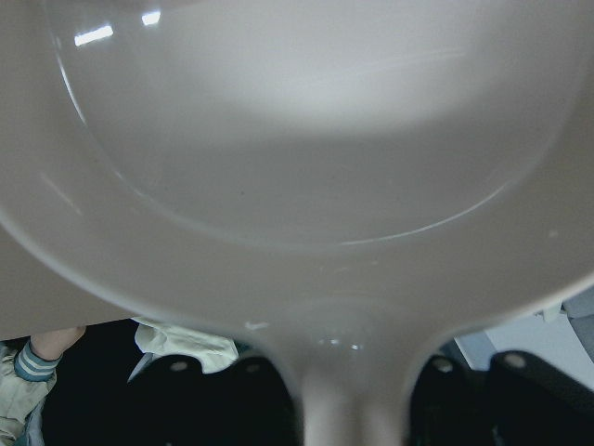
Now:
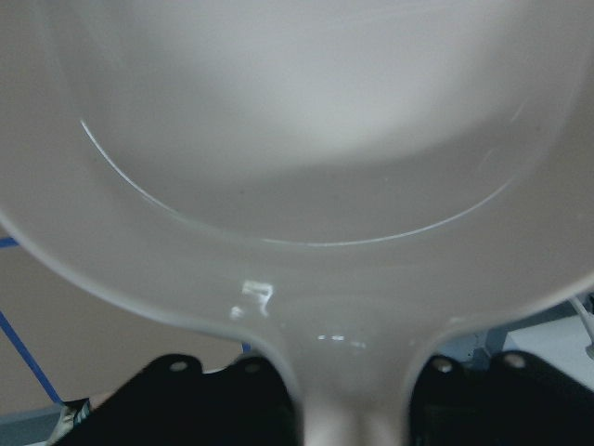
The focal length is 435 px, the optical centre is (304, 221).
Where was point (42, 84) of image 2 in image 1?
out of view
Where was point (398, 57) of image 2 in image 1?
out of view
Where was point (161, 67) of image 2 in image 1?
out of view
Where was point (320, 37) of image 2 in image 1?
out of view
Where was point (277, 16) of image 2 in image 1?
out of view
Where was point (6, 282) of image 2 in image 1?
out of view
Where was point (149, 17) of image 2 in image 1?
out of view
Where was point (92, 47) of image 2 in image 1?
out of view
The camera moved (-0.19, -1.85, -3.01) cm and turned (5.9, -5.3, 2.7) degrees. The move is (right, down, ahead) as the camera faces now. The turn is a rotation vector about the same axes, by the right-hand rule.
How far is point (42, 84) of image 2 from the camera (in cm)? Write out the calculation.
Match in image 1: out of view, so can't triangulate
Depth: about 15.9 cm
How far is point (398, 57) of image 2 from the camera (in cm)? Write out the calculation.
Match in image 1: out of view, so can't triangulate
Depth: about 17.2 cm
